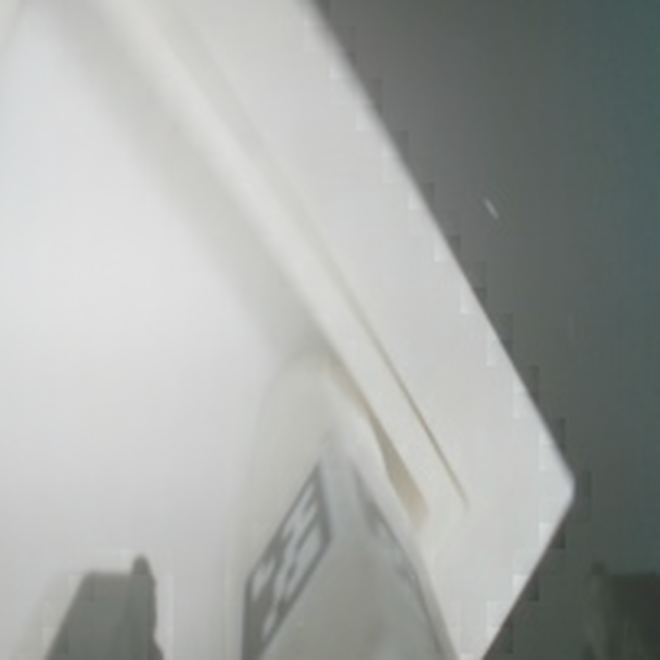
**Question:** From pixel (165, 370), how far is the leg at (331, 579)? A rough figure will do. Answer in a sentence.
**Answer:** The distance is about 3 inches.

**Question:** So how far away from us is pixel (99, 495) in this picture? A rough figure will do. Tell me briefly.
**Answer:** 6 inches, roughly.

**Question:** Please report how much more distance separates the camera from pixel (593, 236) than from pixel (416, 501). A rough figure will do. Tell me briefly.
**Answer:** 1 inch behind.

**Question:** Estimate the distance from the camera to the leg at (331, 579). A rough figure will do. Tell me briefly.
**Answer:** About 3 inches from the camera.

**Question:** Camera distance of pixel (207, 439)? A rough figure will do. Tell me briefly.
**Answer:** Close to 6 inches.

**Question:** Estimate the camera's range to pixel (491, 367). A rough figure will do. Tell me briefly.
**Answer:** 5 inches or so.

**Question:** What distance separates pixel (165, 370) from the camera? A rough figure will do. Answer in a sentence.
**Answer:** It's 6 inches away.

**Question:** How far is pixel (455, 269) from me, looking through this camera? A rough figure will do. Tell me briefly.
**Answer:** Approximately 5 inches.

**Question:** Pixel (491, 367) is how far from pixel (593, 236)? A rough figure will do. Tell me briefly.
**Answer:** approx 2 inches

